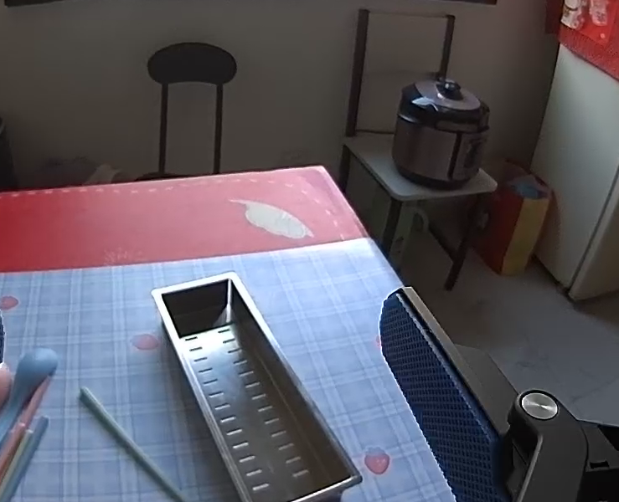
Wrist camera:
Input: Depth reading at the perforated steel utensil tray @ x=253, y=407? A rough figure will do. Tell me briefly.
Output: 0.5 metres or so.
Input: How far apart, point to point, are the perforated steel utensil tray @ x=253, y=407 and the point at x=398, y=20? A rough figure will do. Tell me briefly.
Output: Roughly 1.4 metres.
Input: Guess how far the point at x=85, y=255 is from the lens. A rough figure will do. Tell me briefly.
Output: The depth is 0.6 metres.
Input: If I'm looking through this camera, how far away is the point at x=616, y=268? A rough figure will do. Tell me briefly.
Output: Roughly 1.7 metres.
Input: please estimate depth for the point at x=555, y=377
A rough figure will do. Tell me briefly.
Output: About 1.5 metres from the camera.
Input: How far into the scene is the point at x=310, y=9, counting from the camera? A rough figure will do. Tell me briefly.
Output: I'd say 1.4 metres.
